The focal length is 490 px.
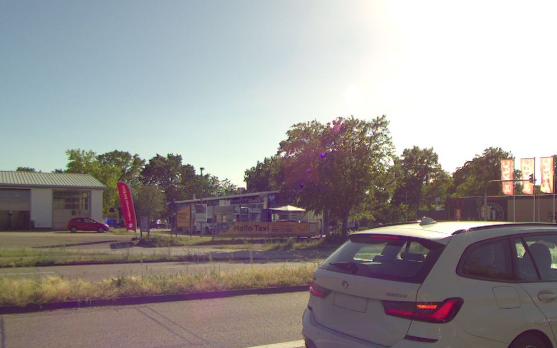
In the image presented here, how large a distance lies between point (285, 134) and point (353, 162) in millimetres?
5836

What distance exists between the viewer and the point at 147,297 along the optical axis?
8.40 meters

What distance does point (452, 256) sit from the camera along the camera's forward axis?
357 centimetres

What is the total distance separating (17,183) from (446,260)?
55040mm

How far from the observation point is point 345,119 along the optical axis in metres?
32.6

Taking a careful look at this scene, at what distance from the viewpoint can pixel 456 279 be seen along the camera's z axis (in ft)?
11.3

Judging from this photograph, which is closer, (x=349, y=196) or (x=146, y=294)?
(x=146, y=294)

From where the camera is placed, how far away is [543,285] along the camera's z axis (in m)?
3.79

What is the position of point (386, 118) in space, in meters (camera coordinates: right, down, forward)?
(7.29, -3.59, 33.57)

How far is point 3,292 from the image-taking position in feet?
24.9

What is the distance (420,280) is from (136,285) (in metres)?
6.44

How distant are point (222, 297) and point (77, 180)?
1999 inches

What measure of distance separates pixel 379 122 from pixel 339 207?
6.30m

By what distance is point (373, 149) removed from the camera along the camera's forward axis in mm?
33606

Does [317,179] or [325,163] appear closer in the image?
[317,179]

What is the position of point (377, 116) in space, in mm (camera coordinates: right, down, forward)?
(6576, -3657, 33185)

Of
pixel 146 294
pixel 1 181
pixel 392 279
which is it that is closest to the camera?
pixel 392 279

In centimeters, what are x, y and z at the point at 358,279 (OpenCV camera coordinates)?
(60, 75, 361)

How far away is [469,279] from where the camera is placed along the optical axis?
3.50m

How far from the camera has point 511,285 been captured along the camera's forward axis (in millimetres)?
3612

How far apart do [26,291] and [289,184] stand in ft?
77.6

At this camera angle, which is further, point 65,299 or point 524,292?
point 65,299

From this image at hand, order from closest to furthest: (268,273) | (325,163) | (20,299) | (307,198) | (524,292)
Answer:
(524,292)
(20,299)
(268,273)
(307,198)
(325,163)
